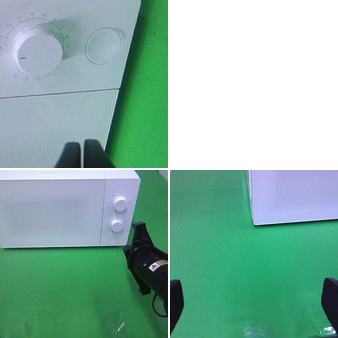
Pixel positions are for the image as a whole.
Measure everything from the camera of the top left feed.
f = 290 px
1. For this photo, is the knob at (35, 53) or pixel (120, 157) closer to the camera?
The knob at (35, 53).
2. Which is the more distant of pixel (36, 63) and pixel (146, 147)?
Pixel (146, 147).
3. please estimate depth for pixel (62, 8)
Roughly 22.2 centimeters.
4. camera to pixel (70, 90) longer than camera to pixel (53, 7)? Return a boolean.
True
5. Report the depth value at pixel (85, 119).
Roughly 28.9 centimeters.
